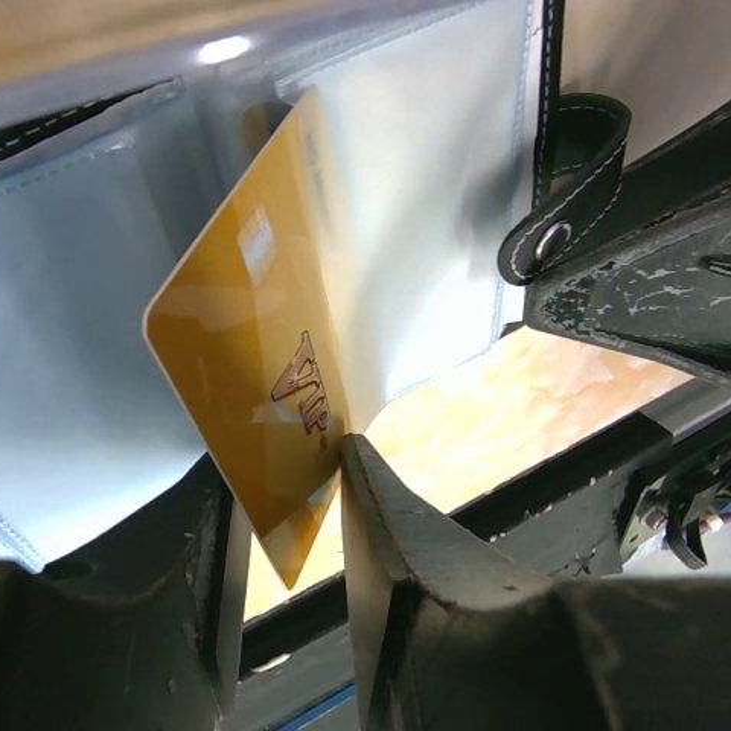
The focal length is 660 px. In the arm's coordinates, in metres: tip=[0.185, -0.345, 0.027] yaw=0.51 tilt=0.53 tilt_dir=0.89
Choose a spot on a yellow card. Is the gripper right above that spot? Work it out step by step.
Yellow card: pixel (239, 316)
Spot straight below the gripper: (292, 450)
Gap right in the picture ≈ -0.019 m
Gap up in the picture ≈ 0.053 m
Picture right, in the arm's axes = (cos(yaw), sin(yaw)) = (cos(0.51), sin(0.51)) = (0.873, 0.488)
Picture up, in the arm's axes = (-sin(yaw), cos(yaw)) = (-0.488, 0.873)
Move = gap right × picture right + gap up × picture up = -0.019 × (0.873, 0.488) + 0.053 × (-0.488, 0.873) = (-0.042, 0.037) m
New position = tip + move = (0.185, -0.345) + (-0.042, 0.037) = (0.143, -0.308) m
Distance to move = √((-0.042)² + 0.037²) = 0.056 m
Lined up (within 0.02 m)? 0.056 ≥ 0.02, so no
